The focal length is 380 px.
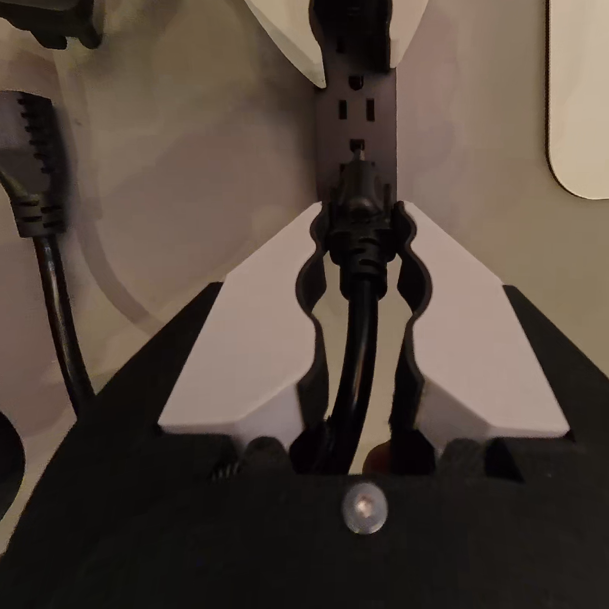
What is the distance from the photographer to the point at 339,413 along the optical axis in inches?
3.90

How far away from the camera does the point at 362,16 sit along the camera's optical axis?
14.9 centimetres

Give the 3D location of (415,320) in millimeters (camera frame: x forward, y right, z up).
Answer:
(83, 25, -3)

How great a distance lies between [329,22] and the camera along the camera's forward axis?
0.497 feet

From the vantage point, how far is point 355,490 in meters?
0.056

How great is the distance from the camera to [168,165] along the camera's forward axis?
0.648 ft

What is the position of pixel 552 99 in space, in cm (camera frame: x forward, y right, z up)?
(17.2, 13.3, 10.9)

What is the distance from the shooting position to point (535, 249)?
0.657ft

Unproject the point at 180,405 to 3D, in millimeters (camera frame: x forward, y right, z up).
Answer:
(73, -20, -16)

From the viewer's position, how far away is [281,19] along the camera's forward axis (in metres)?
0.126

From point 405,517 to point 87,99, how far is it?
221 mm

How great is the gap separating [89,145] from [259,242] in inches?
3.69

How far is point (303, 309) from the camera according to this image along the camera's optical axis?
89mm

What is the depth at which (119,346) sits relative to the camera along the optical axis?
22.6 centimetres
